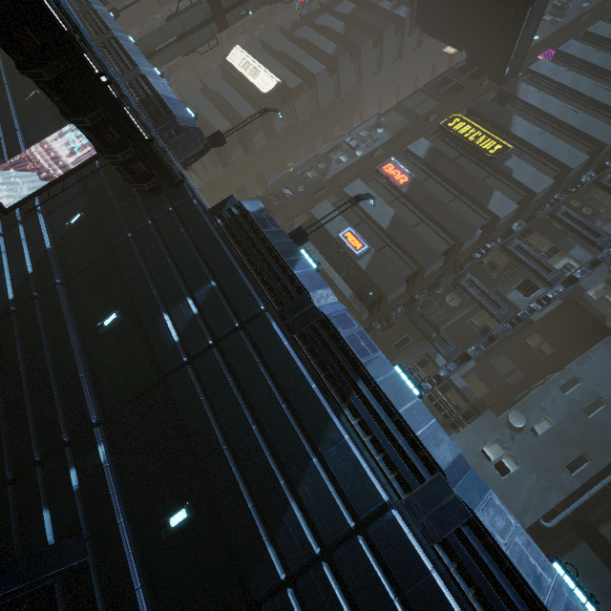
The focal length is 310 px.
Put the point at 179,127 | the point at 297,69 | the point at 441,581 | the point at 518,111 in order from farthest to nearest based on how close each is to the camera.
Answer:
the point at 297,69
the point at 518,111
the point at 179,127
the point at 441,581

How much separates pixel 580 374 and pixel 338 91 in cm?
3650

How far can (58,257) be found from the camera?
41.4 feet

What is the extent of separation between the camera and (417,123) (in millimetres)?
26656

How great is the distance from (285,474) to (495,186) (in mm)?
22727

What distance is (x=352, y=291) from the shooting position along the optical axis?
19.9 meters

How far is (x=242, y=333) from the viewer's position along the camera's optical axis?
30.3ft

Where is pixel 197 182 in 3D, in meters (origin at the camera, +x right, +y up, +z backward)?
(-12.17, 13.78, -34.31)

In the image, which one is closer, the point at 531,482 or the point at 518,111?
the point at 531,482

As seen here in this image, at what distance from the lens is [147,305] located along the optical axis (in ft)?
33.8

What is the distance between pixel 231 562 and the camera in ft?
23.5

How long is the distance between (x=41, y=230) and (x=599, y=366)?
29628mm

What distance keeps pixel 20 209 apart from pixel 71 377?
383 inches

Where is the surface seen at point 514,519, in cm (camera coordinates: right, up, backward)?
(486, -500, -712)

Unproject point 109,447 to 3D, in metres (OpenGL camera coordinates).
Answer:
(-5.72, -4.14, -8.91)

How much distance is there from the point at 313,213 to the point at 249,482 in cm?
1894

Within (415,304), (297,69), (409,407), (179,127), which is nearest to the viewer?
(409,407)

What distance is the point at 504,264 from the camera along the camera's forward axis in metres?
21.6

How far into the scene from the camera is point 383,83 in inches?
1496

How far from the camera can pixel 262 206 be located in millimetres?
12375

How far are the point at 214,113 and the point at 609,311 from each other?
127 feet

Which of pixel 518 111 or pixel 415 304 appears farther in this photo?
pixel 518 111
